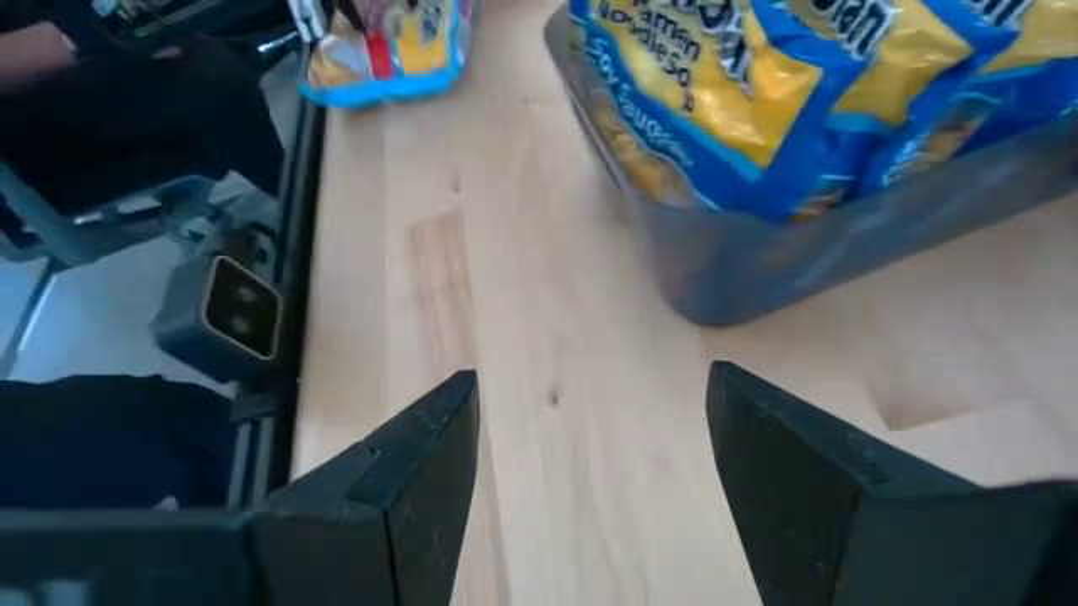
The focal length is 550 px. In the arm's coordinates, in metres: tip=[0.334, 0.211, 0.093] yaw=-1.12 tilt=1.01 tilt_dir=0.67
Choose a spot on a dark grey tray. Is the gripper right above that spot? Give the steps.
Dark grey tray: at (738, 263)
Spot straight below the gripper: (665, 516)
Offset right in the image ≈ 0.040 m
Offset up in the image ≈ 0.068 m
Image right, in the arm's axes = (cos(yaw), sin(yaw)) = (cos(-1.12), sin(-1.12)) = (0.436, -0.900)
Image up, in the arm's axes = (-sin(yaw), cos(yaw)) = (0.900, 0.436)
Move = offset right * image right + offset up * image up = 0.040 * (0.436, -0.900) + 0.068 * (0.900, 0.436) = (0.079, -0.006) m
New position = tip + move = (0.334, 0.211) + (0.079, -0.006) = (0.413, 0.205) m
Length of the move = sqrt(0.079^2 + (-0.006)^2) = 0.079 m
Lined up (within 0.02 m)? 0.079 >= 0.02, so no
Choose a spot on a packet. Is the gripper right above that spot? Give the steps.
Packet: at (725, 78)
Spot straight below the gripper: (665, 516)
Offset right in the image ≈ 0.045 m
Offset up in the image ≈ 0.099 m
Image right, in the arm's axes = (cos(yaw), sin(yaw)) = (cos(-1.12), sin(-1.12)) = (0.436, -0.900)
Image up, in the arm's axes = (-sin(yaw), cos(yaw)) = (0.900, 0.436)
Move = offset right * image right + offset up * image up = 0.045 * (0.436, -0.900) + 0.099 * (0.900, 0.436) = (0.109, 0.003) m
New position = tip + move = (0.334, 0.211) + (0.109, 0.003) = (0.443, 0.214) m
Length of the move = sqrt(0.109^2 + 0.003^2) = 0.109 m
Lined up (within 0.02 m)? 0.109 >= 0.02, so no
